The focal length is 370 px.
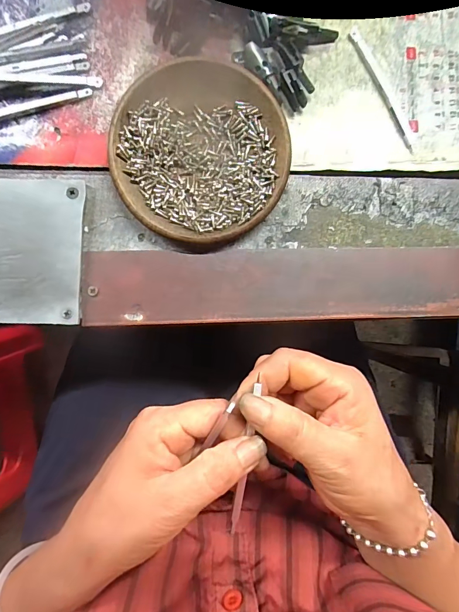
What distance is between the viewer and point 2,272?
238 millimetres

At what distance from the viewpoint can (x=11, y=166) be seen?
0.247 meters

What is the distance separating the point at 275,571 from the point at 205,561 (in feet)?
0.167

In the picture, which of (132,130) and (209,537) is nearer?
(132,130)

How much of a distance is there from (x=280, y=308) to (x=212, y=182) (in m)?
0.097

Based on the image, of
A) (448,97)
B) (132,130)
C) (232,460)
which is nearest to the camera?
(232,460)

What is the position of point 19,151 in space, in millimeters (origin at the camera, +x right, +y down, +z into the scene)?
(-140, -103, 246)

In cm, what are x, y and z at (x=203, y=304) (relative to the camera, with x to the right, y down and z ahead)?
(-1.8, -0.1, 25.2)

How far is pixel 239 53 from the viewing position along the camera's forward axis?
249 millimetres

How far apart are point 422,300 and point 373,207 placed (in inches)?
2.95

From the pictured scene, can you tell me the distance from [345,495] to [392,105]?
0.256 metres

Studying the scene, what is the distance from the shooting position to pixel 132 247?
0.252 metres

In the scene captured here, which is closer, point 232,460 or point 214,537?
point 232,460

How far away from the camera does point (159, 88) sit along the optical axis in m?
0.238

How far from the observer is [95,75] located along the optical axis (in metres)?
0.251

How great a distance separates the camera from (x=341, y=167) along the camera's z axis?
256 millimetres

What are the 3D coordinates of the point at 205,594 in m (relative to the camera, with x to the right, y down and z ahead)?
(-0.016, 0.192, 0.245)

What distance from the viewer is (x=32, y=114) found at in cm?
24.8

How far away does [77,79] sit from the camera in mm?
248

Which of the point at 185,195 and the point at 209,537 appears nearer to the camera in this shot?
the point at 185,195

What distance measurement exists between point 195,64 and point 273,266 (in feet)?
0.454

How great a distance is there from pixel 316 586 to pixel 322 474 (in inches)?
5.07

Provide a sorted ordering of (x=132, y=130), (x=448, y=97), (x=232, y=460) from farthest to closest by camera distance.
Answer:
1. (x=448, y=97)
2. (x=132, y=130)
3. (x=232, y=460)
